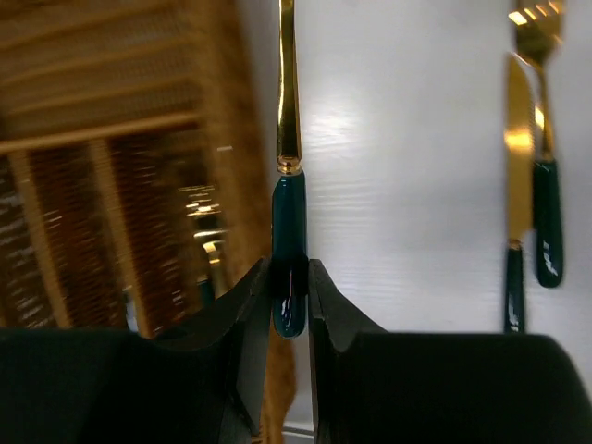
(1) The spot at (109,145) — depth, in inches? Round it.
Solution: ~10in
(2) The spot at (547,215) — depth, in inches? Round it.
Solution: ~9in
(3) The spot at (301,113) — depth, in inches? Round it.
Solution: ~10in
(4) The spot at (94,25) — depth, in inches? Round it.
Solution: ~11in
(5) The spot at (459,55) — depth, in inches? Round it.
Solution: ~8in
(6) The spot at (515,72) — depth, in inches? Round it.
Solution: ~8in
